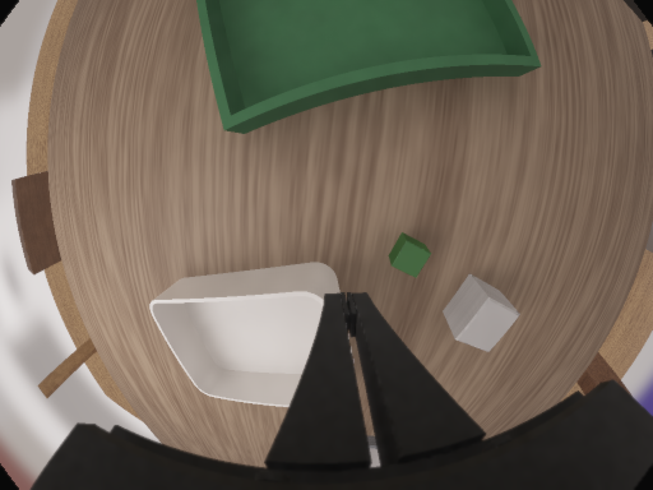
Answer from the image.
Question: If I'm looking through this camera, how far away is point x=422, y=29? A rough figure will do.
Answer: 5 in

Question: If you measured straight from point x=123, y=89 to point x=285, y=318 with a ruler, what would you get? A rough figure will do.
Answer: 12 in

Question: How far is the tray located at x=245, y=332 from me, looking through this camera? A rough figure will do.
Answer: 9 in

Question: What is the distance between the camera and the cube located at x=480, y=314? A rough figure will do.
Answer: 6 in

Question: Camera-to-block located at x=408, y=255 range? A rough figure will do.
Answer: 6 in

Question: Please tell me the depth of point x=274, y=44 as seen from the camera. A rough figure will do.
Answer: 6 in

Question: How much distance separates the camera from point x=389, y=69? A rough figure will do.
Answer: 5 in

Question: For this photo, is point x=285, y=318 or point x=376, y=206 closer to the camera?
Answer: point x=376, y=206

